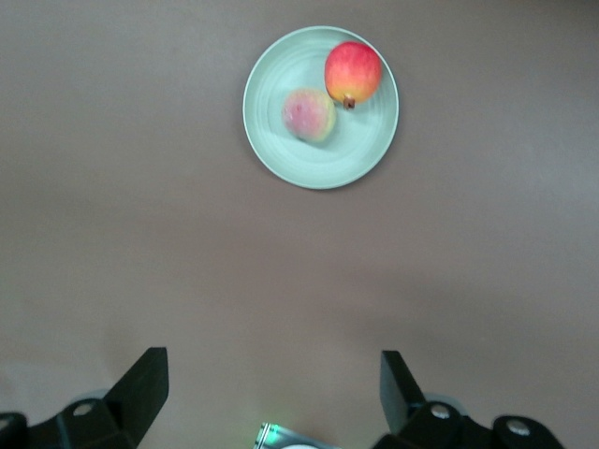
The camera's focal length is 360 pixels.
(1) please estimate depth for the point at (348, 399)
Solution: ~64.0 cm
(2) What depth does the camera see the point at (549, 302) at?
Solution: ~56.9 cm
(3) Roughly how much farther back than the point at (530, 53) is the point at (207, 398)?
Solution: ~16.7 cm
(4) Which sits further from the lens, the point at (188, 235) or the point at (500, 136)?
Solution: The point at (188, 235)
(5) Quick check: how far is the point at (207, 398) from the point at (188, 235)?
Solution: ~31.1 cm
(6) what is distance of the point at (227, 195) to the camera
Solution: ~58.7 cm
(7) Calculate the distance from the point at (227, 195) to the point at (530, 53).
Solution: ~48.7 cm
